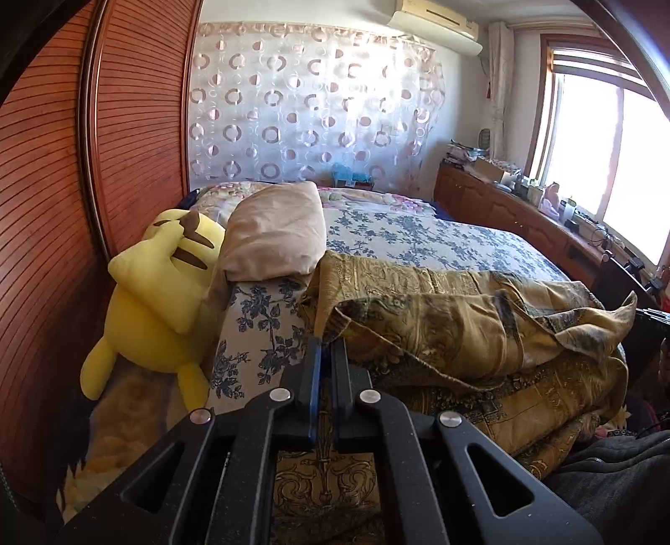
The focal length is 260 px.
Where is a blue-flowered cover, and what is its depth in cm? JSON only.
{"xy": [264, 328], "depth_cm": 23.1}
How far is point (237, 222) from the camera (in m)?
0.354
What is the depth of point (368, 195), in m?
1.446
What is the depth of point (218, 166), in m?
1.824
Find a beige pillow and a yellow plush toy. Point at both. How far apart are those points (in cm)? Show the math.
Beige pillow: pixel (275, 231), depth ≈ 30.2 cm
Yellow plush toy: pixel (159, 324), depth ≈ 32.8 cm
Difference in the image plane ≈ 22.7 cm
Depth difference = 32.8 - 30.2 = 2.6 cm
Straight-line distance = sqrt(difference in the image plane^2 + depth difference^2) = sqrt(22.7^2 + 2.6^2) = 22.8 cm
